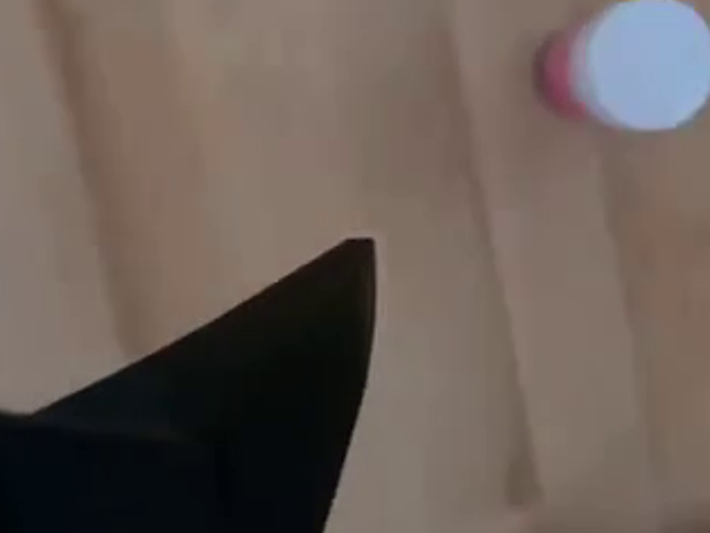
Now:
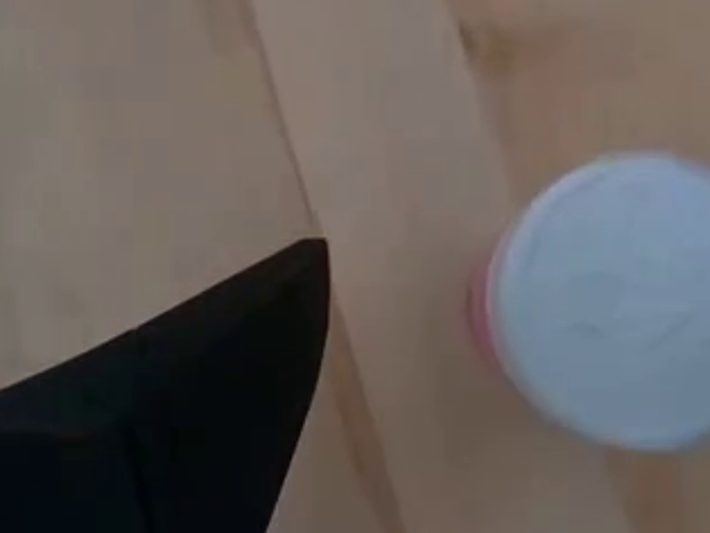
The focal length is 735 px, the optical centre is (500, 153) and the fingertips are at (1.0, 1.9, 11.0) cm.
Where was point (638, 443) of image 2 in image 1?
[643, 127]
